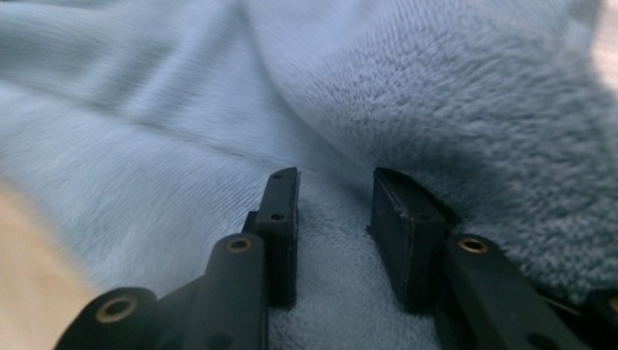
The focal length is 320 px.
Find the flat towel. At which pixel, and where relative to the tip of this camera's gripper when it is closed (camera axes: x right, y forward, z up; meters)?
(331, 241), offset (-0.001, -0.004, -0.016)

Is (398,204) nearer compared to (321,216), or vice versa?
(398,204)

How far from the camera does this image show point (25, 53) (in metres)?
0.189

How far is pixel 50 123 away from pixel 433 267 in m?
0.203

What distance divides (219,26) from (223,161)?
9.3 centimetres

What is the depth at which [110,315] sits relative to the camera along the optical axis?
58mm

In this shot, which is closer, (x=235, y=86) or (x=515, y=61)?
(x=515, y=61)

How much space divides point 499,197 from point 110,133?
0.178 meters

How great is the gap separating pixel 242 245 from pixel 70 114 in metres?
0.165

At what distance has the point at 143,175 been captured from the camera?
0.474 feet

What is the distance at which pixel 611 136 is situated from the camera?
6.2cm

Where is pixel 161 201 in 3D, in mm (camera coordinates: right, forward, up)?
(-63, 134, -12)

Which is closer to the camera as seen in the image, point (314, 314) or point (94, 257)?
point (314, 314)

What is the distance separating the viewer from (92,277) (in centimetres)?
12.0

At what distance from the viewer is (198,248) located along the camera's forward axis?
11.3 centimetres

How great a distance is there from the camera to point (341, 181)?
136mm

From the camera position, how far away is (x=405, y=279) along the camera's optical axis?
7.8 cm

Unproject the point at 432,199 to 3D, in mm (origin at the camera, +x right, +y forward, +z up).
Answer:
(35, 89, -7)
